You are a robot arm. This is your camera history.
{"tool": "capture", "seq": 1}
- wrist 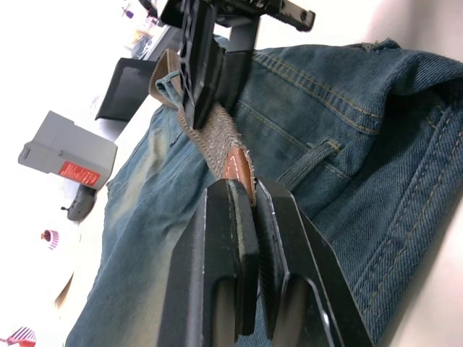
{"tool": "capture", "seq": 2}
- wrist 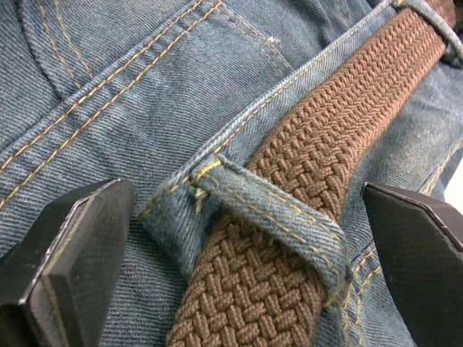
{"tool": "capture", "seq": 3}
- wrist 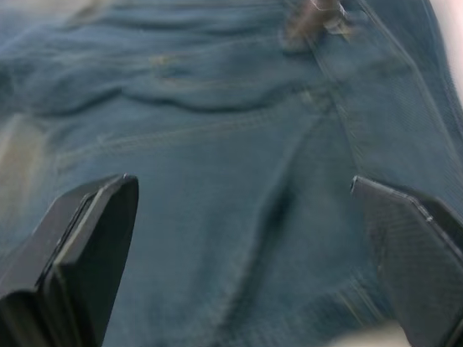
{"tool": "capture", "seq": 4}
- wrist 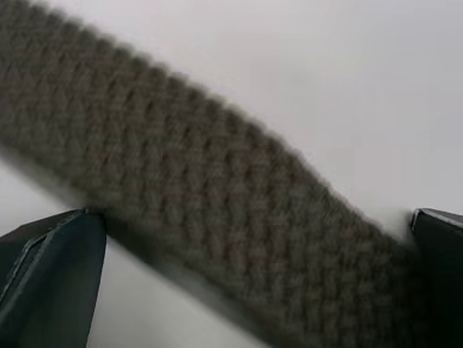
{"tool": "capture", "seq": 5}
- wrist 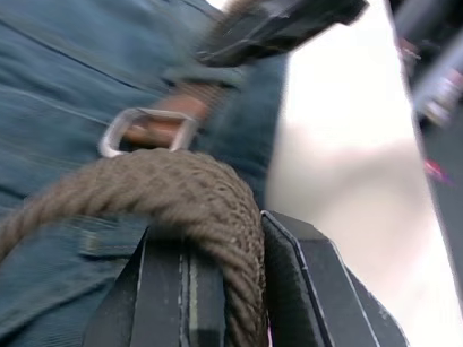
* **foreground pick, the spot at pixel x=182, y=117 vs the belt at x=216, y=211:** The belt at x=216, y=211
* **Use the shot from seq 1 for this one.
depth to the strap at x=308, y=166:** 0.170 meters
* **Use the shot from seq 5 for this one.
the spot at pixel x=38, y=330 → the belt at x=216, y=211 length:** 0.134 meters
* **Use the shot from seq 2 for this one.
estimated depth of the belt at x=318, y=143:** 0.107 meters
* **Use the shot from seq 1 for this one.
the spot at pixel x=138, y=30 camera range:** 1.110 meters
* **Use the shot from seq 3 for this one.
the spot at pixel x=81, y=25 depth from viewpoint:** 0.295 meters
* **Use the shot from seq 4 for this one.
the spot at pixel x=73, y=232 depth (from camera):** 0.076 meters
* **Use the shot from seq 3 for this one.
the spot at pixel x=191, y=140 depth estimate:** 0.234 meters
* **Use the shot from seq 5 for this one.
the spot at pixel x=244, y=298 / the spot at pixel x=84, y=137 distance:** 0.207 meters
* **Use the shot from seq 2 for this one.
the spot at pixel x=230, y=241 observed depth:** 0.091 meters
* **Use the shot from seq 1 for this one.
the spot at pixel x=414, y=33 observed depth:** 0.185 meters
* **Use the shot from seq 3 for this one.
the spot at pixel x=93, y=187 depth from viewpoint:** 0.078 meters
